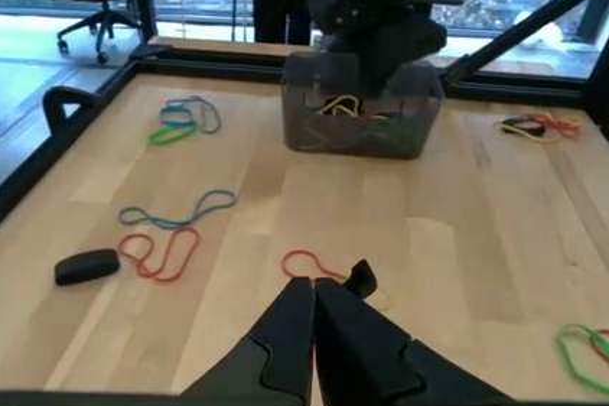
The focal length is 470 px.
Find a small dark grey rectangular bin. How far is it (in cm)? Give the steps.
Position in the image: (384, 133)
Endpoints: (282, 99), (438, 111)
Apparent span = √((438 − 282)² + (111 − 99)²) = 156 px
True span ≈ 18.4 cm
Distance from the camera = focal length × true span / apparent span = 470 × 18.4 / 156 = 55.4 cm
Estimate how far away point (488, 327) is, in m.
0.394
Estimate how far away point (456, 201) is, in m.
0.527
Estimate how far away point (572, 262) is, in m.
0.453
